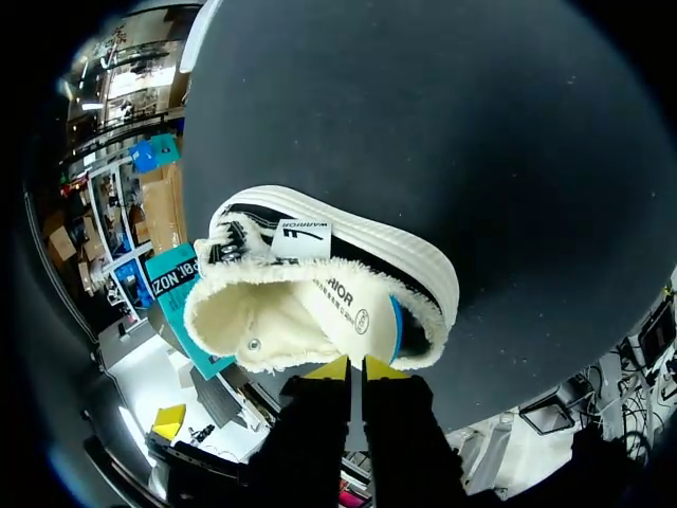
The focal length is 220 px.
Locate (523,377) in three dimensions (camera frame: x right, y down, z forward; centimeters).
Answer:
(13.7, 8.6, 12.4)

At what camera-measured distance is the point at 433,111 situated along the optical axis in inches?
3.80

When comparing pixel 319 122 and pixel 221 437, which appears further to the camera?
pixel 221 437

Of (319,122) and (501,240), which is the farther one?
(319,122)

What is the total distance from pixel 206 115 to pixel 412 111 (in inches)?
12.70

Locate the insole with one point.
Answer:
(339,302)

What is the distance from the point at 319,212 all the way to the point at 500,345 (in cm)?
16.5

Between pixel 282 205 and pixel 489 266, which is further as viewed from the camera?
pixel 282 205

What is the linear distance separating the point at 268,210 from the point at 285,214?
21 mm

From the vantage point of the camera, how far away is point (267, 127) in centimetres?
17.0

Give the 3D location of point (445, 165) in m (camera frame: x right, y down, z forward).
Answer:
(0.053, -0.059, 0.108)

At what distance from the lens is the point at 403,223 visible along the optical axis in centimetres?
14.0

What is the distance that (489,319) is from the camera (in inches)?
5.06

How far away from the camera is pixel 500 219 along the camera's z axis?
0.102 m

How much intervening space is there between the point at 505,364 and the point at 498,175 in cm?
13.6

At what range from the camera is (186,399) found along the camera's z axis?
85.15 inches

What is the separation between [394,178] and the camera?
0.130 metres

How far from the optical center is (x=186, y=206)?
16.18 inches
